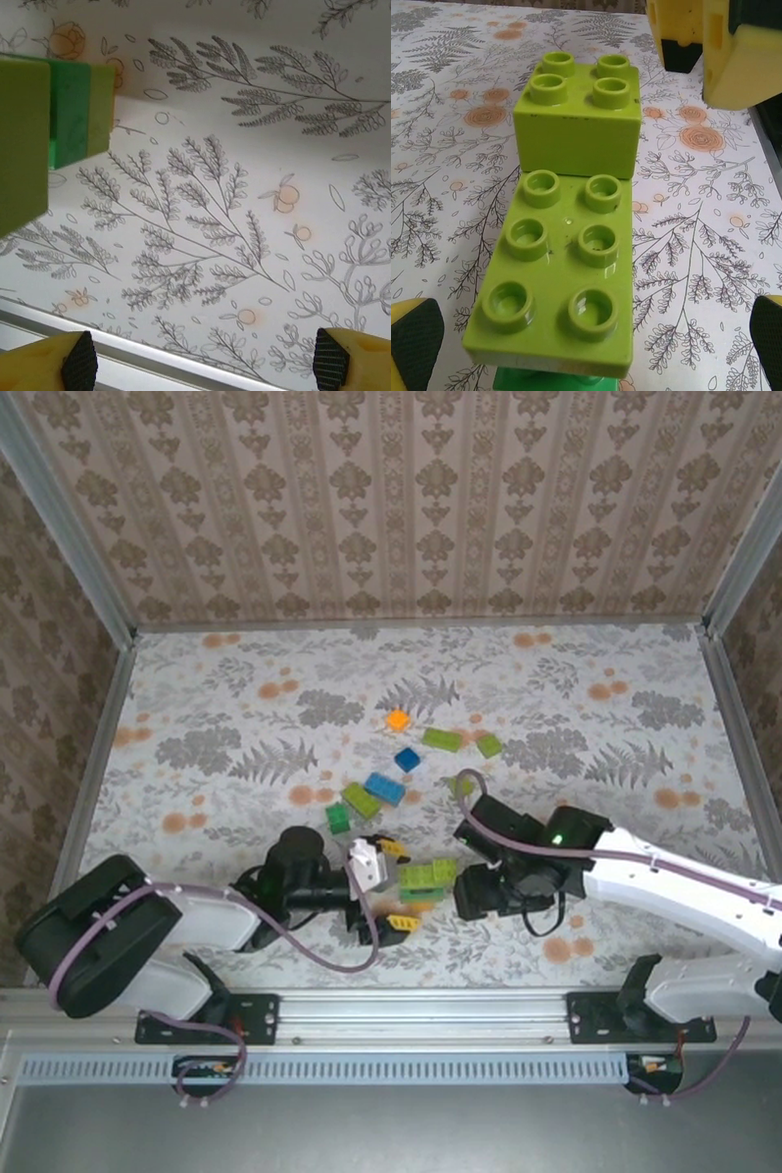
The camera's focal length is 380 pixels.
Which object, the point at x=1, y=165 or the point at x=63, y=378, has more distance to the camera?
the point at x=1, y=165
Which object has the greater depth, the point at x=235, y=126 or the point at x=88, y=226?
the point at x=88, y=226
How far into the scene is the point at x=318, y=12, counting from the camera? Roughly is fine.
16 cm
